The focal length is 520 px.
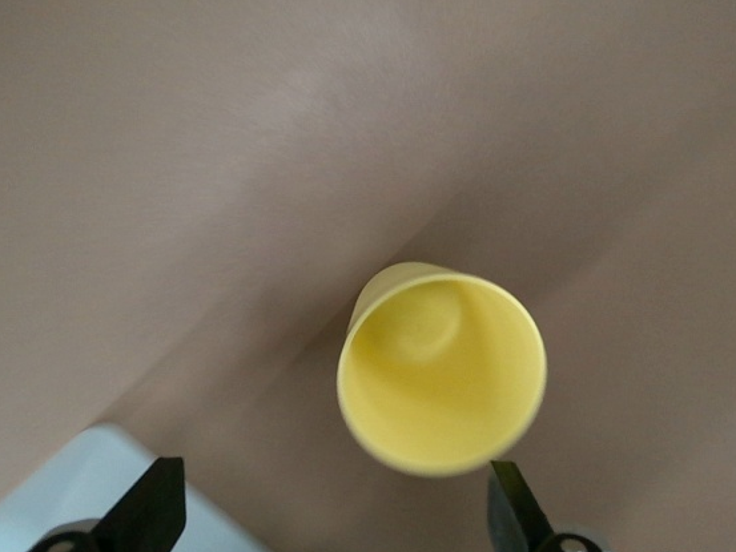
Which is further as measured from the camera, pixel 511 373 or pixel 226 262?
pixel 226 262

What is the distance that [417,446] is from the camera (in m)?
0.205

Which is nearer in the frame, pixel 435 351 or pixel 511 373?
pixel 511 373

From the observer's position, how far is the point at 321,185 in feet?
0.820

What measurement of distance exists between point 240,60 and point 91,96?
70 millimetres

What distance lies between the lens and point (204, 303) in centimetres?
25.7

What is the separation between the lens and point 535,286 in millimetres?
269

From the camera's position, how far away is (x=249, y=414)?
0.270m

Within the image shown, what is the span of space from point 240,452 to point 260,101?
0.180 metres

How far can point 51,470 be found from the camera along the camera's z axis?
10.43 inches

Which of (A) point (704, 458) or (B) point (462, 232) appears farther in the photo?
(A) point (704, 458)

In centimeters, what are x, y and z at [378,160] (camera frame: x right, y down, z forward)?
(0.5, -5.6, 25.0)

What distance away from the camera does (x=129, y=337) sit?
25.7cm

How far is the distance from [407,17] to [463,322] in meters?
0.149

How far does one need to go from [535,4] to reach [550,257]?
0.122 meters

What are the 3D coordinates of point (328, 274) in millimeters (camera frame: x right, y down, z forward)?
(-20, -1, 259)

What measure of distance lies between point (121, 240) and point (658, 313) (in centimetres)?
28.0

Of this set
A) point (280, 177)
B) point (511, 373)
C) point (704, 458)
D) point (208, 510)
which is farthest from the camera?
point (704, 458)

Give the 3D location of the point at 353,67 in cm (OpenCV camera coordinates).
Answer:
(-0.7, -9.8, 24.0)

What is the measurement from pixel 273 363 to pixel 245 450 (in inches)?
2.01

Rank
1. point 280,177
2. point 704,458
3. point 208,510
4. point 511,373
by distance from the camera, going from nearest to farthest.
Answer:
1. point 511,373
2. point 280,177
3. point 208,510
4. point 704,458

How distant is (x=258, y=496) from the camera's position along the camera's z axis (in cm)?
28.0

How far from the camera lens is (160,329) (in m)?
0.258
